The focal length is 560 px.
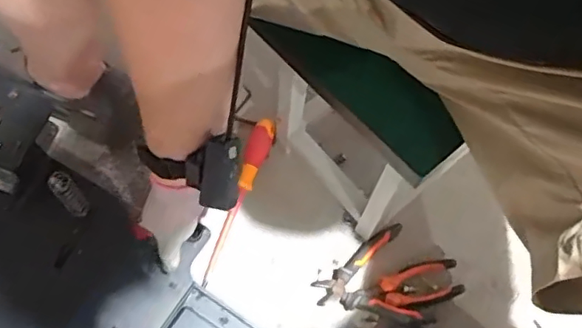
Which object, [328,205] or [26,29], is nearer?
[26,29]

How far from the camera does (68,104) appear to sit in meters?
0.773

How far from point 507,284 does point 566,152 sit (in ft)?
1.352

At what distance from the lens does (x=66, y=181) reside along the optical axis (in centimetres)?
66.4

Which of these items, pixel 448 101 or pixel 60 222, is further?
pixel 60 222

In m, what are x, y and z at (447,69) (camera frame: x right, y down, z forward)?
(0.124, -0.076, 0.445)

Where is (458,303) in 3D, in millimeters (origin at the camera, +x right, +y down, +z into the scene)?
(218, 182, 730)

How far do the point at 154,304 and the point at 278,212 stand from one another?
0.753ft

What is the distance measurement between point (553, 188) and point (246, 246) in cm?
43.4

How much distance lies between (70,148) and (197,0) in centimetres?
50.5

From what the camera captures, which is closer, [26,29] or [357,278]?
[26,29]

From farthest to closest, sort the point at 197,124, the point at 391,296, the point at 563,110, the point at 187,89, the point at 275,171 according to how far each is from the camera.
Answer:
the point at 275,171 → the point at 391,296 → the point at 197,124 → the point at 187,89 → the point at 563,110

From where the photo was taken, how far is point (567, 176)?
15.62 inches

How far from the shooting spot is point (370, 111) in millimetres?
493

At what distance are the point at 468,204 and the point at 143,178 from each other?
0.459 meters

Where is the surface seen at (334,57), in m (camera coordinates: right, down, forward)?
(0.039, -0.095, 0.503)

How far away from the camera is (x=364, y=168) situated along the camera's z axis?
0.810 meters

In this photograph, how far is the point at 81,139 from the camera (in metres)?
0.820

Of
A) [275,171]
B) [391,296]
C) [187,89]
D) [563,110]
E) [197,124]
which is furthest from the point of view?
[275,171]

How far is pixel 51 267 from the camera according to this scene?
73.7 cm

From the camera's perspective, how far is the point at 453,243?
77.0 centimetres

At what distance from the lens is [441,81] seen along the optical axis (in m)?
0.462
